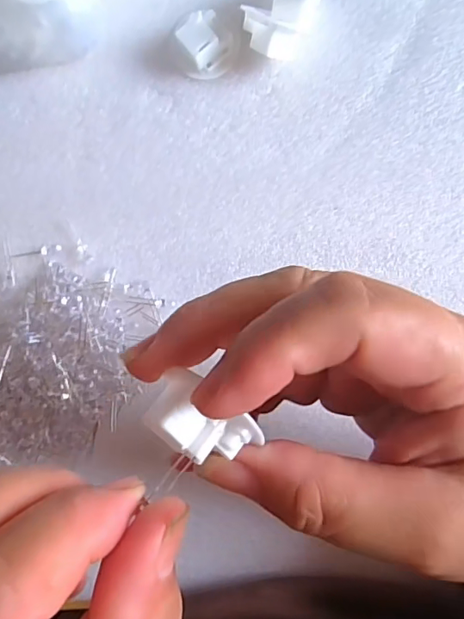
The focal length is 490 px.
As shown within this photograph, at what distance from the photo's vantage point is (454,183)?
22.8cm

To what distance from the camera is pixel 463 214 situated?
22.7 cm

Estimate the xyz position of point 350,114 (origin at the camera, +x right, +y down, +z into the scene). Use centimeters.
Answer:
(5.6, -9.3, 23.5)

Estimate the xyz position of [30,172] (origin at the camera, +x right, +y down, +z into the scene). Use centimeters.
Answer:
(-10.2, -6.9, 25.1)

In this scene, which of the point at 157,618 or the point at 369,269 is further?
the point at 369,269

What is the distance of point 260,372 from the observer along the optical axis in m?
0.105

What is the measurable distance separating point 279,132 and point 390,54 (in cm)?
6.2

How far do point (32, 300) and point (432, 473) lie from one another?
0.656ft

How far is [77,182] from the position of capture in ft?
0.810

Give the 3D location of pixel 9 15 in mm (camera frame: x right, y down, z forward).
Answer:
(-93, -123, 209)

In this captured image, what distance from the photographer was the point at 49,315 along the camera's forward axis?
0.237 meters

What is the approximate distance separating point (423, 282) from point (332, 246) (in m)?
0.045

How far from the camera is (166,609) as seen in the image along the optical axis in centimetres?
11.0

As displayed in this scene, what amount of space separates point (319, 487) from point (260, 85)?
194 mm

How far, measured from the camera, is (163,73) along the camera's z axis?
24.6cm

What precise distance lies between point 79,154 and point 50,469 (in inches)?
6.98

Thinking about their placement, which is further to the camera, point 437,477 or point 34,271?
point 34,271

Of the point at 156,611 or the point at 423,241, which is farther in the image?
the point at 423,241

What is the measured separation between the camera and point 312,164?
0.774 ft

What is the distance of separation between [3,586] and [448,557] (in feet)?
0.325

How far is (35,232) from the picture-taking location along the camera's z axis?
0.250 metres
